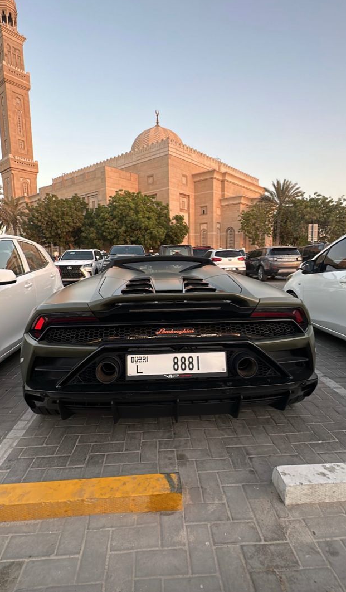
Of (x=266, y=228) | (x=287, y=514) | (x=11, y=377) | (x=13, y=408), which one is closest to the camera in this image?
(x=287, y=514)

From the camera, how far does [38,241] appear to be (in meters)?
38.9

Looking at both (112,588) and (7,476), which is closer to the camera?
(112,588)

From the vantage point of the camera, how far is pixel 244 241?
50.5 metres

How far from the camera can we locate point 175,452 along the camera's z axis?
2162 millimetres

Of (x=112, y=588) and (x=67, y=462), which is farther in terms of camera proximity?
(x=67, y=462)

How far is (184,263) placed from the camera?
3.03 metres

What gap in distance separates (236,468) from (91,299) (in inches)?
55.7

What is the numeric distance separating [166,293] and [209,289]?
31cm

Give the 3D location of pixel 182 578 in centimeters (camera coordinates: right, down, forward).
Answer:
(4, 117, 131)

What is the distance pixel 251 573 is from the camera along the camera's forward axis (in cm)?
132

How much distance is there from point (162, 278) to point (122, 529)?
149 centimetres

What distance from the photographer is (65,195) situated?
187 ft

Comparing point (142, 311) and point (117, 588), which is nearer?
point (117, 588)

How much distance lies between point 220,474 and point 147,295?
118 cm

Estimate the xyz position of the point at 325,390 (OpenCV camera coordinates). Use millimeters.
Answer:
(1468, 905, 3057)

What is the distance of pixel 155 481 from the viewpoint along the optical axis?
5.93 ft

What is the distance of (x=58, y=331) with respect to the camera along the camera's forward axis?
6.36ft

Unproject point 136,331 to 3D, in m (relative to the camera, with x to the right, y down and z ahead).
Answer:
(-0.22, 0.21, 1.88)

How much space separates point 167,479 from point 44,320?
1.21m

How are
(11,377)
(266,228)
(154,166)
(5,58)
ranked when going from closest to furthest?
(11,377), (266,228), (154,166), (5,58)

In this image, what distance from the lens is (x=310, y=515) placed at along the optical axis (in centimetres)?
157

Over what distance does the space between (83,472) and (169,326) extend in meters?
1.08
